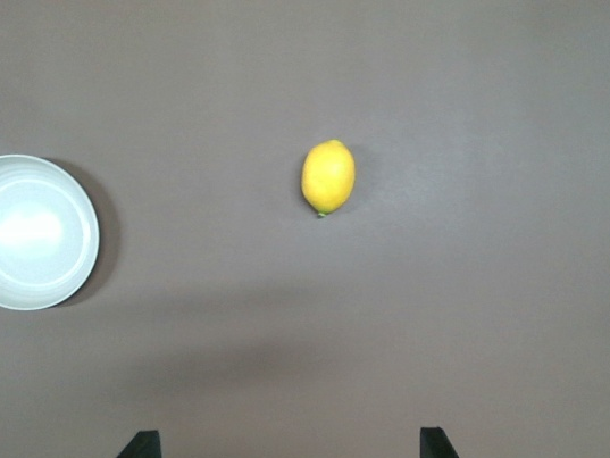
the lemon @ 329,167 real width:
70mm
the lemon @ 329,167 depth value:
519mm
